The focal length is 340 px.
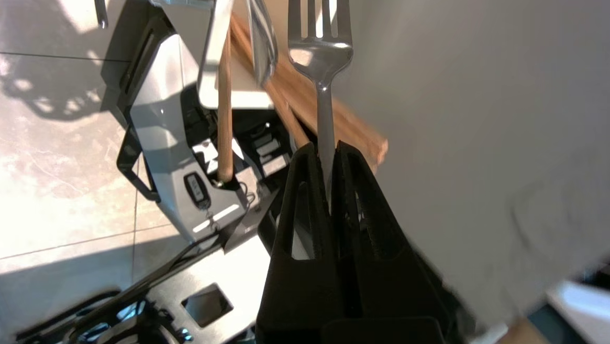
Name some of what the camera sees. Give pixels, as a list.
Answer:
- silver fork (320,53)

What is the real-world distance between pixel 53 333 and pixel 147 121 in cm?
106.2

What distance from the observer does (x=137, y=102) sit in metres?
0.581

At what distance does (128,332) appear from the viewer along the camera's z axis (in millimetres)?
415

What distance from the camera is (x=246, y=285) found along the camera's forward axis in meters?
0.472

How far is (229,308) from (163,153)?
336mm

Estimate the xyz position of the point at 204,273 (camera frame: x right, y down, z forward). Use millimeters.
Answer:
(-131, 134, 444)

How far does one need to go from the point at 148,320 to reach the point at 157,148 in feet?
1.084

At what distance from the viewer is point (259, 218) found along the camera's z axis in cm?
46.4

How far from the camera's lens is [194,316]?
1.508 ft

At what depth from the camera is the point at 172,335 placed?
44.6 centimetres

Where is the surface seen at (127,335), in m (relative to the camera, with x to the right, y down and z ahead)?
(-0.219, 0.202, 0.414)

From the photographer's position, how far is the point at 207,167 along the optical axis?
2.415 ft

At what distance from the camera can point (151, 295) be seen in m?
0.428
